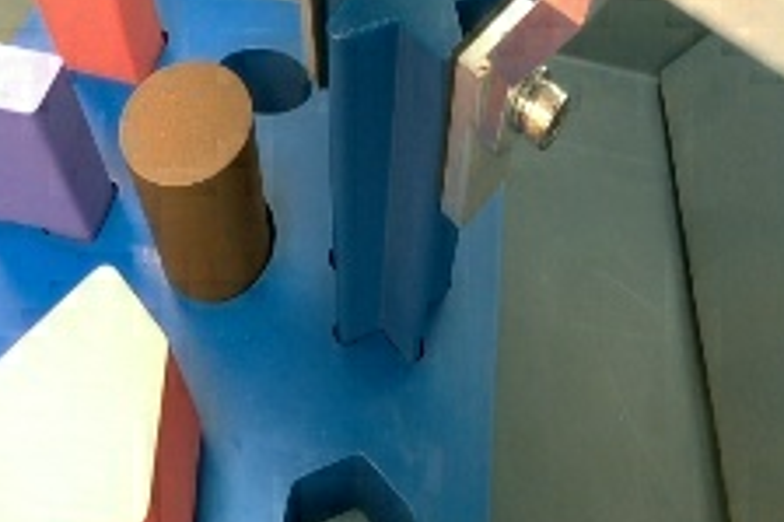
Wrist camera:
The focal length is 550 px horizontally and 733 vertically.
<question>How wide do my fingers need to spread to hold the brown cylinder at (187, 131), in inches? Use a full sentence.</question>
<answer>A gripper closing on the brown cylinder at (187, 131) needs an opening of about 1.4 in.</answer>
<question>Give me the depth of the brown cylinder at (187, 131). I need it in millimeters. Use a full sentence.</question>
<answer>Relative to the camera, the brown cylinder at (187, 131) sits at a depth of 166 mm.</answer>
